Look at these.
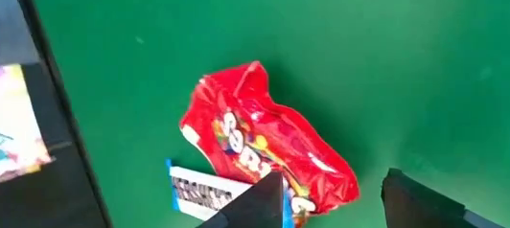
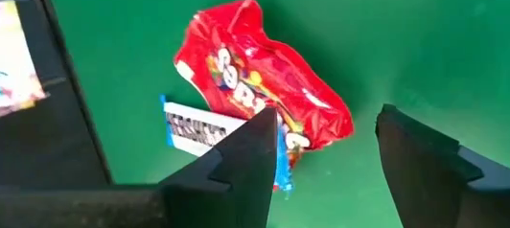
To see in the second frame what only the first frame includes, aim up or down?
up
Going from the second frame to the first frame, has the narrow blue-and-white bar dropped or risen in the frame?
dropped
